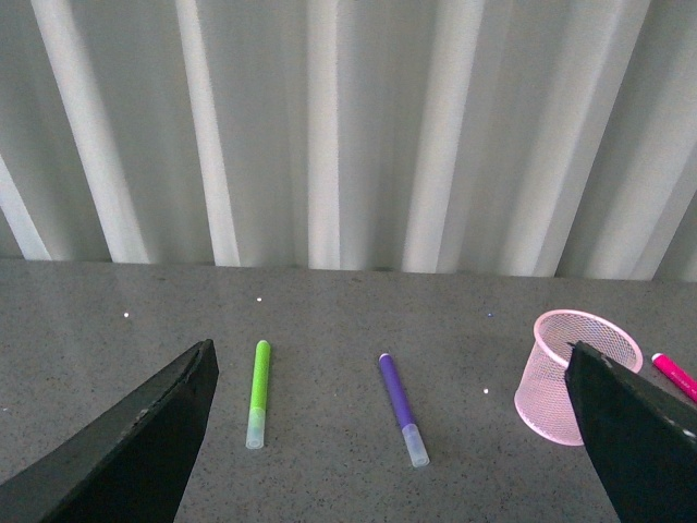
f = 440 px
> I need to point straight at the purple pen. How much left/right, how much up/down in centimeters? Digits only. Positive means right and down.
(+4.7, +26.6)
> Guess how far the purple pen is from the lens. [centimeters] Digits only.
41.8
